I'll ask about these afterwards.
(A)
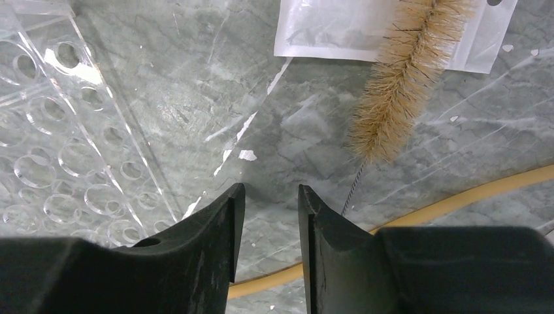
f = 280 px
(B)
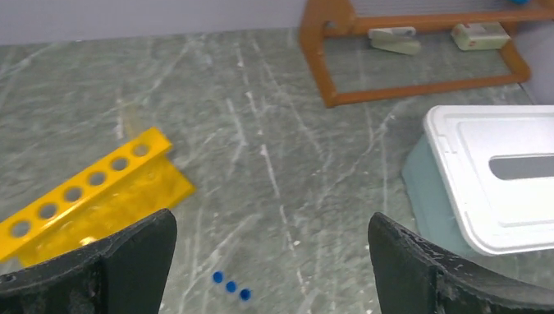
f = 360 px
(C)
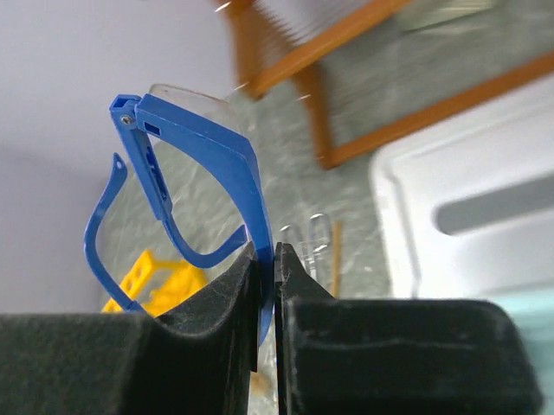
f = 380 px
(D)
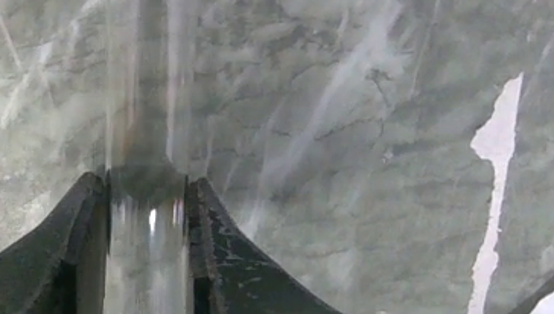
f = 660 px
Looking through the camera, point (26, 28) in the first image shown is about 0.118 meters away.
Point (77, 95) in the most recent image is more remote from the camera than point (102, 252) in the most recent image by 0.042 meters.
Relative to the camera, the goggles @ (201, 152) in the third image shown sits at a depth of 0.106 meters.
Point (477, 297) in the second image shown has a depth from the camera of 0.063 meters.
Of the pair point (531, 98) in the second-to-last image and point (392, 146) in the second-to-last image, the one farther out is point (392, 146) in the second-to-last image.
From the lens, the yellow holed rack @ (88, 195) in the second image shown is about 0.429 meters away.
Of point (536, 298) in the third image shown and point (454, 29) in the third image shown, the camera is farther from point (454, 29) in the third image shown.
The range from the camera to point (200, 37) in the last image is 0.139 meters.
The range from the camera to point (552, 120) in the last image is 0.163 meters.
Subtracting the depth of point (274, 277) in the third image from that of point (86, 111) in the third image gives 0.589 meters.
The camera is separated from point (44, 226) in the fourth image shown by 0.105 meters.
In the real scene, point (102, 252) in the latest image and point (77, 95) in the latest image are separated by 0.054 meters, point to point.
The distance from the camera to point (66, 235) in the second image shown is 0.474 meters.
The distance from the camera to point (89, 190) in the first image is 0.153 meters.
